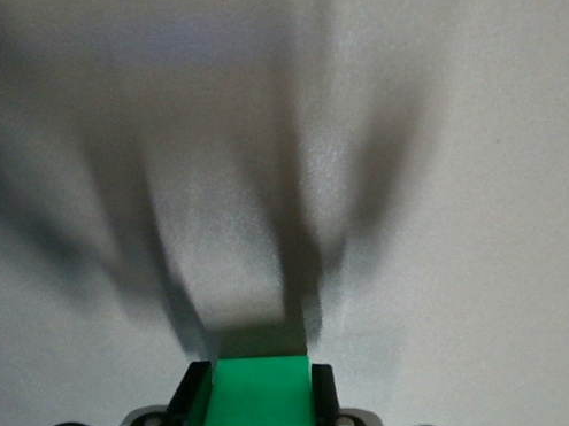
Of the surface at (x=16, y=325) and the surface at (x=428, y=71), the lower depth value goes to the surface at (x=428, y=71).
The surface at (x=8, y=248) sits 0.14 metres from the camera.
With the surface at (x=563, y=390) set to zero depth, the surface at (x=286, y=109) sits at -0.07 metres.
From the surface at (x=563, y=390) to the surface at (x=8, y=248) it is 0.22 metres.
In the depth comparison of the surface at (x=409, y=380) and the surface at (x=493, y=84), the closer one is the surface at (x=493, y=84).
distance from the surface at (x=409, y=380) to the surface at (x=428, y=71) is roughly 0.12 metres
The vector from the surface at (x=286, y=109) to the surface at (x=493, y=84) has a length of 0.05 metres.
